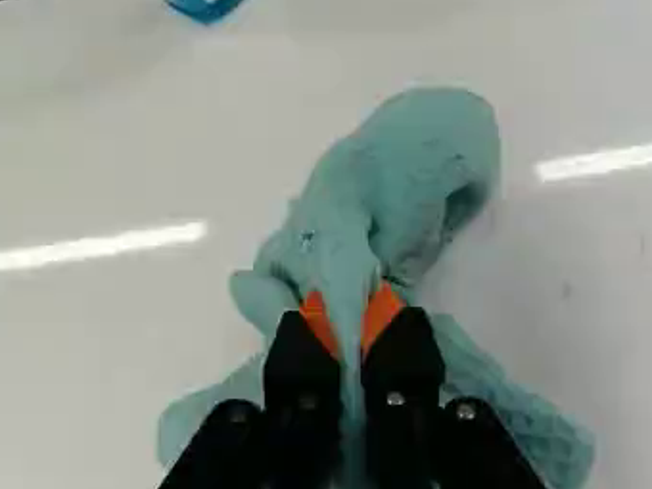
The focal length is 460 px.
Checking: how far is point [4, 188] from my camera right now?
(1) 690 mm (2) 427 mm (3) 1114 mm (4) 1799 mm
(2)
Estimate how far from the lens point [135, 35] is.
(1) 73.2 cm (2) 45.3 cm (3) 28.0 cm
(2)
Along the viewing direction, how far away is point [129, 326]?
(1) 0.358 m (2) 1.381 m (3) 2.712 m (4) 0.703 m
(1)
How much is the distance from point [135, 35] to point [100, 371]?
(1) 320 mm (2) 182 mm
(1)
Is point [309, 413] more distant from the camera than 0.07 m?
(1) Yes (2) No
(1)
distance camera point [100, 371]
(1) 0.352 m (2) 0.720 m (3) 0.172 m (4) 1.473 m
(1)
